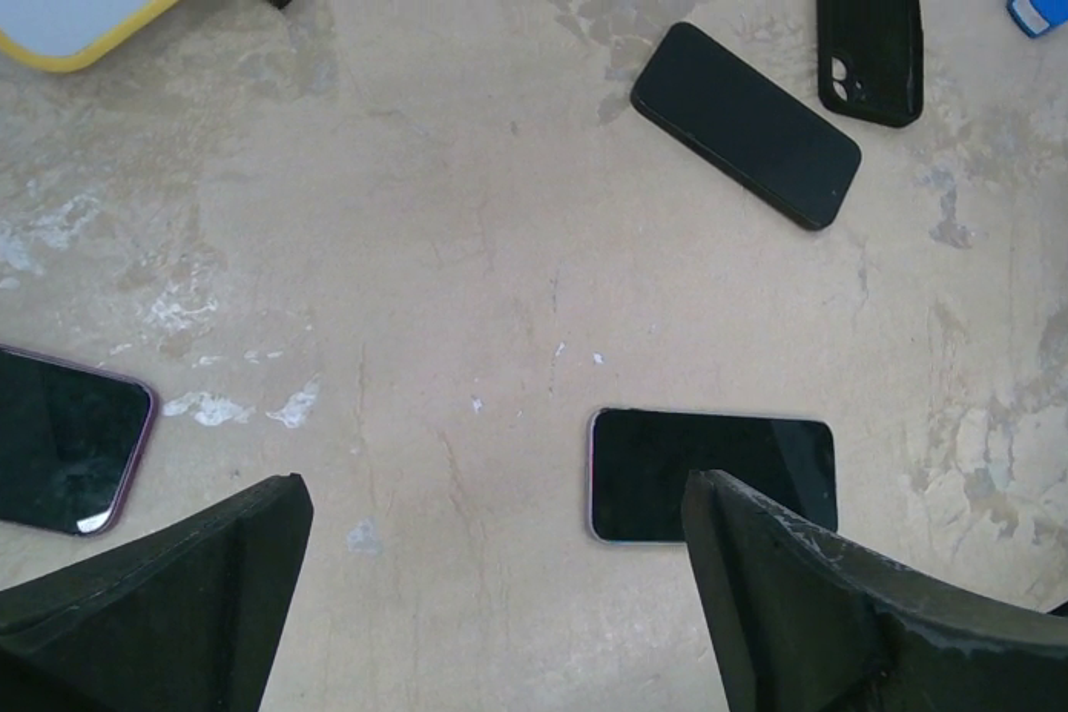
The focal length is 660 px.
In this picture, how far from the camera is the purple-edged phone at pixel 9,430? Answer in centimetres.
27.7 centimetres

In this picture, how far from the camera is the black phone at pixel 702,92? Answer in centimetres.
39.5 centimetres

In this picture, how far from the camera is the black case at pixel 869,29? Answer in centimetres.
44.1 centimetres

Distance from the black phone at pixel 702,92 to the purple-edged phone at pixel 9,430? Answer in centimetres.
39.5 centimetres

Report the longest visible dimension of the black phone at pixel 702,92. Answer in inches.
5.7 inches

